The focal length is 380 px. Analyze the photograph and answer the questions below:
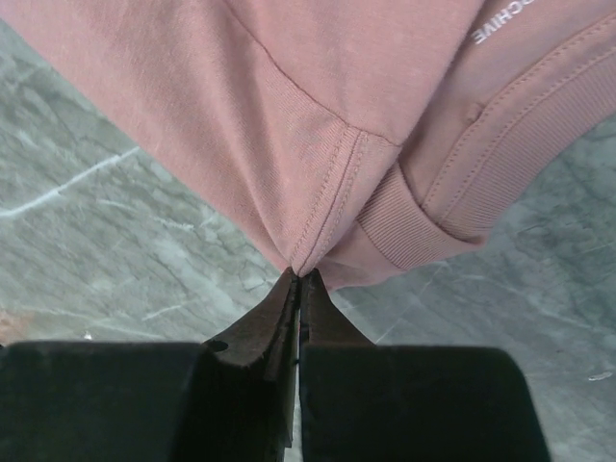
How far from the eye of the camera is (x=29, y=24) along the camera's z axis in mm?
130

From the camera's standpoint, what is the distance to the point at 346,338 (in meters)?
0.08

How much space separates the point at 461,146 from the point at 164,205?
0.392 ft

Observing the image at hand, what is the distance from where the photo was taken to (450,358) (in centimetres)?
3.3

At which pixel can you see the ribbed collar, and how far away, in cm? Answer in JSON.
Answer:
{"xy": [500, 164], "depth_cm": 11.4}

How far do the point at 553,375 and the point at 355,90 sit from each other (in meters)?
0.15

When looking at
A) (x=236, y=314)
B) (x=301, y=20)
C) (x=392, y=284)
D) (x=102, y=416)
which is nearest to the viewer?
(x=102, y=416)

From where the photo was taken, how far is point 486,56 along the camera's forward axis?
10.5cm

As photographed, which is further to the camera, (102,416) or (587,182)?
(587,182)

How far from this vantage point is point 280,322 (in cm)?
9.0

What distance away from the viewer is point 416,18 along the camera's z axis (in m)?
0.10

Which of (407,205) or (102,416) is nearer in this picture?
(102,416)

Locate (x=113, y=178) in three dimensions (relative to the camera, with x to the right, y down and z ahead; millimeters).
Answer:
(-86, -22, 160)

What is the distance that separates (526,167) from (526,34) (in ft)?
0.12

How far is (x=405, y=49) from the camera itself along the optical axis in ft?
0.35

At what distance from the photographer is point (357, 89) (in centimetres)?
11.5

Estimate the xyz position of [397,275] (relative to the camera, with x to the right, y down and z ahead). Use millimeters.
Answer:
(33, 19, 152)

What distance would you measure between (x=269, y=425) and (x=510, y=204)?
4.18 inches
